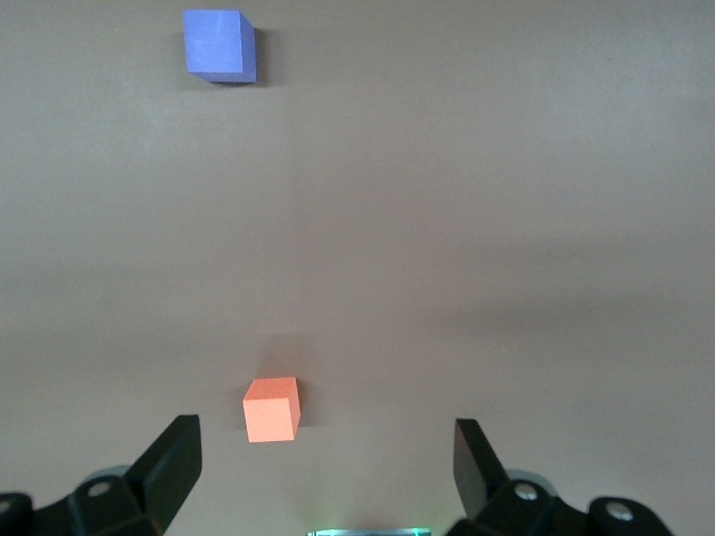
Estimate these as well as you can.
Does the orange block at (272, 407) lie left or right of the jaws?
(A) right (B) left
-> B
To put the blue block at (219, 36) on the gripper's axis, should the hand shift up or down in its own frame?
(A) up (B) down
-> A
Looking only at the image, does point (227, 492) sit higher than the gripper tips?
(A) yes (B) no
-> B
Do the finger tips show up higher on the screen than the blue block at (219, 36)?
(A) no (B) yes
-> A
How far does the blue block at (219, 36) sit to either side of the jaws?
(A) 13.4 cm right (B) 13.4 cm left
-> B
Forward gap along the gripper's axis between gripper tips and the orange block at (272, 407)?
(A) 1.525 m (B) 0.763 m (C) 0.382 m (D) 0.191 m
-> C
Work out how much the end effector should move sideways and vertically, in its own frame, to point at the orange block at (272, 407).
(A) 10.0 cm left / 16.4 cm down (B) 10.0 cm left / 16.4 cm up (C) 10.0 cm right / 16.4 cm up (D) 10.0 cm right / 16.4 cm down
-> A
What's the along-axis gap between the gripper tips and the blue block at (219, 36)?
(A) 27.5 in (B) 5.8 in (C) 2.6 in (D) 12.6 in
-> D
